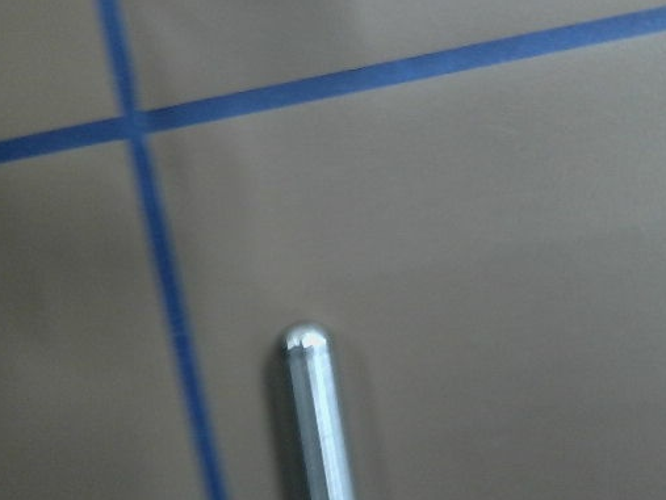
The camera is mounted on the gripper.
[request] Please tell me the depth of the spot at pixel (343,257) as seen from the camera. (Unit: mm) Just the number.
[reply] 262
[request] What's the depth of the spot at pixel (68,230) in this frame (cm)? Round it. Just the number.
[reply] 28
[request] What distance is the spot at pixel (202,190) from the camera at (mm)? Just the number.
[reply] 267
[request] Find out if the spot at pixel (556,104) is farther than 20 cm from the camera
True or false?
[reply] True.
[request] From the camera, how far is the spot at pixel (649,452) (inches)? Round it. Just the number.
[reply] 10
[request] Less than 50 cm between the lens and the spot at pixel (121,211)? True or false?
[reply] True.
